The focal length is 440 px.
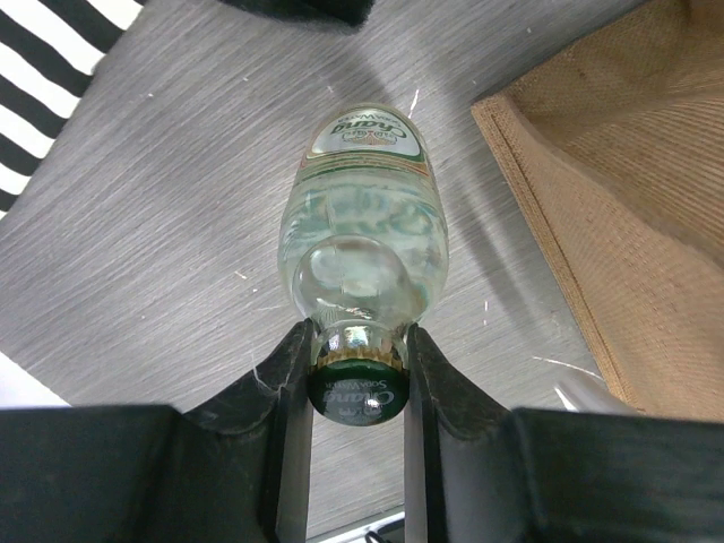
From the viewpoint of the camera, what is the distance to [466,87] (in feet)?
0.951

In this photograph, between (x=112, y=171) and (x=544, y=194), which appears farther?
(x=112, y=171)

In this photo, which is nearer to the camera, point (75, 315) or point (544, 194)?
point (544, 194)

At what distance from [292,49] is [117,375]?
33.4 cm

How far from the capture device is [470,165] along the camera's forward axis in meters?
0.316

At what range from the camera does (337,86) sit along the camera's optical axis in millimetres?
290

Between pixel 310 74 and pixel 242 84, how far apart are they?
1.78 inches

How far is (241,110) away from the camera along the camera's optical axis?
11.72 inches

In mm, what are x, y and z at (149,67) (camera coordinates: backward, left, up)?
(-285, 137, 134)

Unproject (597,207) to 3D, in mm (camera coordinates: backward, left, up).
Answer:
(-177, -95, 27)

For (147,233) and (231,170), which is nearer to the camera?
(231,170)

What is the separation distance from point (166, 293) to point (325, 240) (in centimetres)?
27.3

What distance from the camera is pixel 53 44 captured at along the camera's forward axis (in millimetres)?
272

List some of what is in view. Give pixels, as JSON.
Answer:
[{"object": "clear soda-water bottle", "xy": [364, 221]}]

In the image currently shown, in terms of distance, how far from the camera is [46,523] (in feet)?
0.095

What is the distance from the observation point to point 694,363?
183 millimetres

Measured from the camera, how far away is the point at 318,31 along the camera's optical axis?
273 mm

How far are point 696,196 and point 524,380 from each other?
1.030ft
